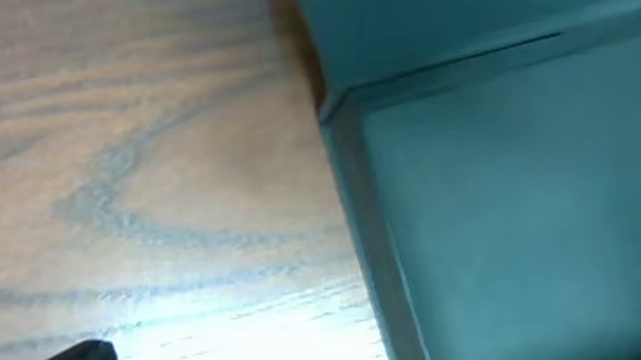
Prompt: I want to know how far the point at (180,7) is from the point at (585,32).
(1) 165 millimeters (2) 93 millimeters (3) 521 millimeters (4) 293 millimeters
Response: 1

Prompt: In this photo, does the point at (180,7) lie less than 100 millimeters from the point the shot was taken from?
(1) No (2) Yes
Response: 1

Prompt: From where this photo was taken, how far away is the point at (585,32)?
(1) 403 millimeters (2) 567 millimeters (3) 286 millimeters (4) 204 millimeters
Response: 4

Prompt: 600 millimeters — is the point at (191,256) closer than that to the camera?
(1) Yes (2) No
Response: 1

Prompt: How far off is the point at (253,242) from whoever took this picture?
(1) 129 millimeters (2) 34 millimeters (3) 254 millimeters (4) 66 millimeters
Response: 3

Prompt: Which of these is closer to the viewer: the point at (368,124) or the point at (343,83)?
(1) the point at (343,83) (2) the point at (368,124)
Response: 1

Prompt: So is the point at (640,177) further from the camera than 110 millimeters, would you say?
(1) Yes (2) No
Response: 1

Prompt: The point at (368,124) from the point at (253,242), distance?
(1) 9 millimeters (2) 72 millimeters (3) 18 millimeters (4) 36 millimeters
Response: 2

